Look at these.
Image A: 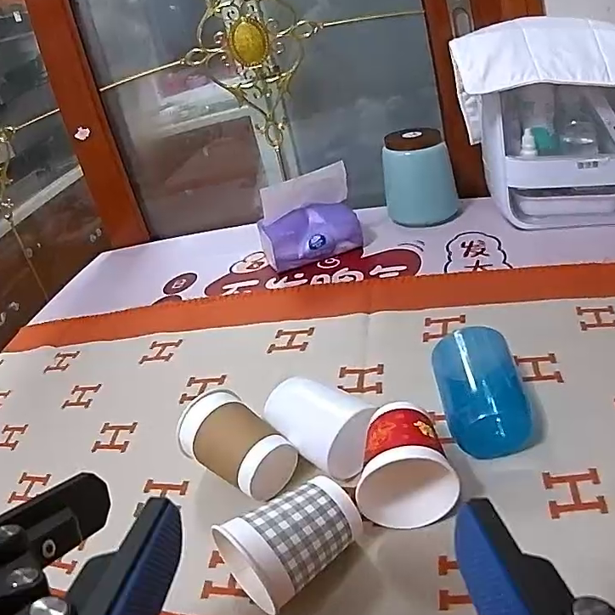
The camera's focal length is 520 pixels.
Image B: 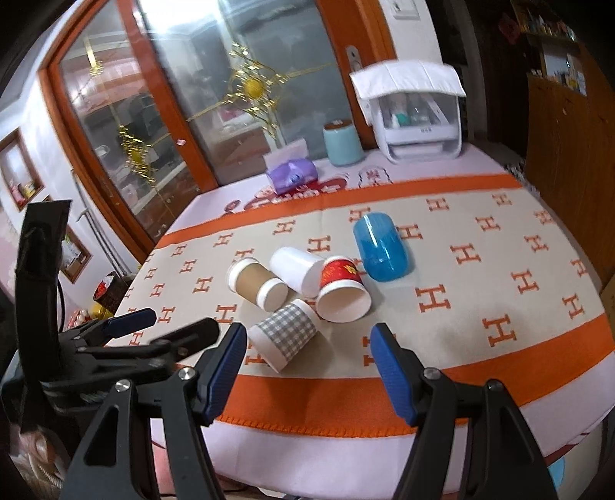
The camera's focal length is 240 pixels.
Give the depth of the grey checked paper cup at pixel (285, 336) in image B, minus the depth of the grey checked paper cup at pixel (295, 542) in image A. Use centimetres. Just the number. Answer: -4
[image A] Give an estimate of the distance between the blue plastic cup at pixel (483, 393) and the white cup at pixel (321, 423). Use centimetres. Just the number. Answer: 13
